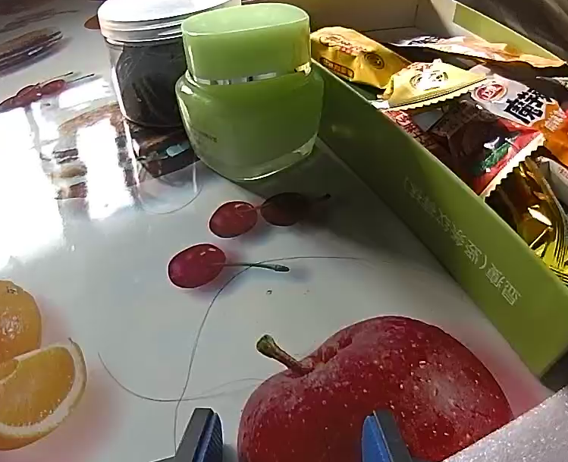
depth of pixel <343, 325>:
5.7 inches
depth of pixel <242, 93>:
6.4 inches
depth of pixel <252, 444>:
4.7 inches
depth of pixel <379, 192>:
7.3 inches
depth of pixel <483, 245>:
5.4 inches
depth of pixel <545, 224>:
5.6 inches
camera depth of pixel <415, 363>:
5.3 inches
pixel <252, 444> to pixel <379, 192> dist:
4.3 inches
